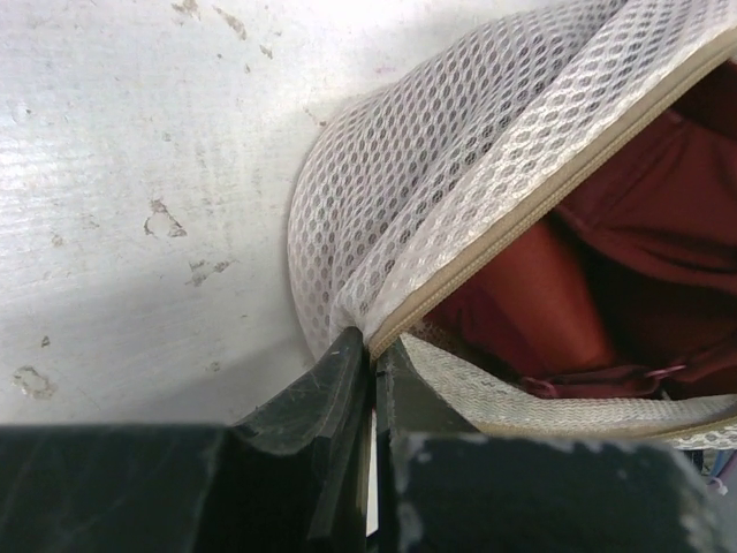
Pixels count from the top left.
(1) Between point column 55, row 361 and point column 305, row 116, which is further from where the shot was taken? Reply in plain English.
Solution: Point column 305, row 116 is further away.
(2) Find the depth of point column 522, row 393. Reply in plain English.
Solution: I'd say 15.1 cm.
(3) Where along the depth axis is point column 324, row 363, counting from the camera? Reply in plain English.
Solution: Depth: 11.1 cm.
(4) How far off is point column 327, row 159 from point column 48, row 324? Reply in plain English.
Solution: roughly 9.8 cm
